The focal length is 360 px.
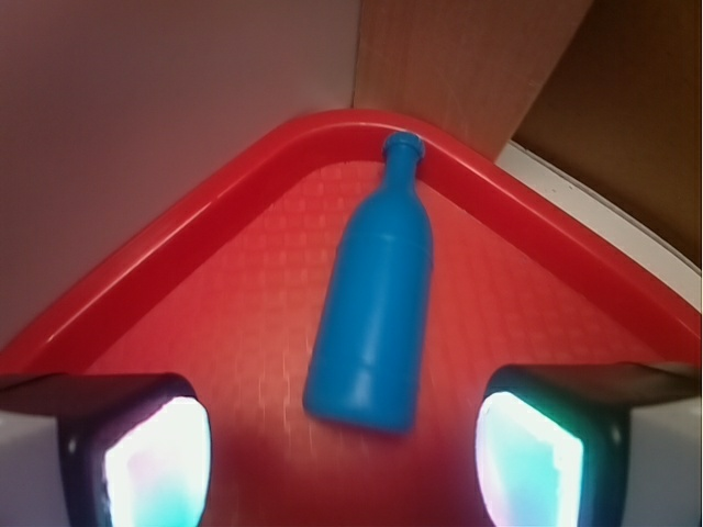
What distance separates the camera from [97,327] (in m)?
0.128

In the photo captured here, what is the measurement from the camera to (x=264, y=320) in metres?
0.136

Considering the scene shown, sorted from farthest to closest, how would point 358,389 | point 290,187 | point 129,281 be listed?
point 290,187 > point 129,281 > point 358,389

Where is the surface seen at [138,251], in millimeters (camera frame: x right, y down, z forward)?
(-73, -6, 133)

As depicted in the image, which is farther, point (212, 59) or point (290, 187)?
point (290, 187)

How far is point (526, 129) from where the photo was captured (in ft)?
0.604

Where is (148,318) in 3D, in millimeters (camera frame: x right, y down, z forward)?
(-71, 19, 136)

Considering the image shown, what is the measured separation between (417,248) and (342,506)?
0.290 feet

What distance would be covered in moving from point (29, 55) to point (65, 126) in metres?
0.022

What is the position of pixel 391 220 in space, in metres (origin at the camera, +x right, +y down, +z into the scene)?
(0.021, -0.017, 0.130)

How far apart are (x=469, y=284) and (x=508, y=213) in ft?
0.114

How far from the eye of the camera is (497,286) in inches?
5.70

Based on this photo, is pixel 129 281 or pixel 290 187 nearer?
pixel 129 281

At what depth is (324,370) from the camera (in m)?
0.111

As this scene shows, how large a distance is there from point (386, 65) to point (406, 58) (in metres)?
0.011

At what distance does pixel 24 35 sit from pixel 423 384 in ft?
0.514

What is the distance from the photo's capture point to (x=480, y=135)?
0.151 metres

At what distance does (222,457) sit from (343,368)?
5.1 cm

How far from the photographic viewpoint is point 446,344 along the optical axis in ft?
0.438

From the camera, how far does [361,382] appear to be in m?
0.105

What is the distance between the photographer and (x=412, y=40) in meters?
0.136

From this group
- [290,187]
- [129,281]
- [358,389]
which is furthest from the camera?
[290,187]

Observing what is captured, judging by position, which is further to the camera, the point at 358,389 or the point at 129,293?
the point at 129,293
